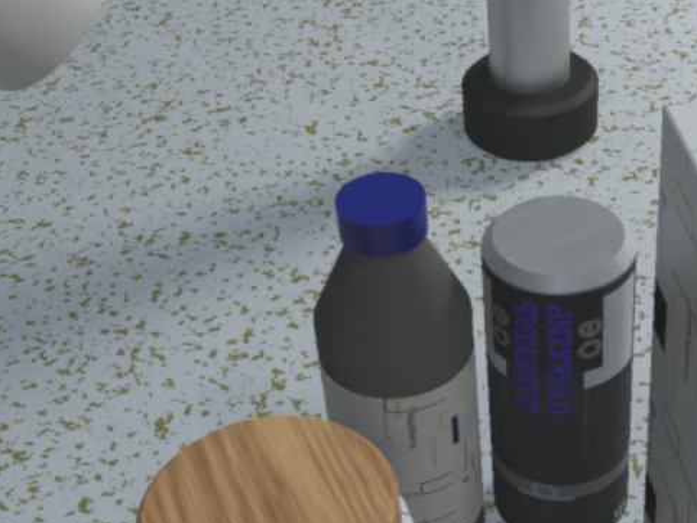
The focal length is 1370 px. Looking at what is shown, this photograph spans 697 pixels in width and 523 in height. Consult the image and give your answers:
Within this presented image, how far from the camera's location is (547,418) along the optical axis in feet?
1.580

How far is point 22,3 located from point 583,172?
0.337m

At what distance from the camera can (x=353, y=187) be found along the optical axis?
453 millimetres

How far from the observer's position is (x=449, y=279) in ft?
1.521

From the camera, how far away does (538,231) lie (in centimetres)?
46.5

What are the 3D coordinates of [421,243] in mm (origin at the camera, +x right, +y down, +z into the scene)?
(24, -6, 453)

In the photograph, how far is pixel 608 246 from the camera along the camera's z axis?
455 millimetres

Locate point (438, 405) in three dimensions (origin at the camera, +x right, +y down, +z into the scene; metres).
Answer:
(0.031, 0.050, 0.471)

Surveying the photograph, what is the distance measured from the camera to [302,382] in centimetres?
61.6

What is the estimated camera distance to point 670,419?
1.412 ft

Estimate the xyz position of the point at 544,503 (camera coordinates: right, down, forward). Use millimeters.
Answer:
(73, 90, 510)

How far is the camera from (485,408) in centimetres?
59.1

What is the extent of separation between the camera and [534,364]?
1.536 ft
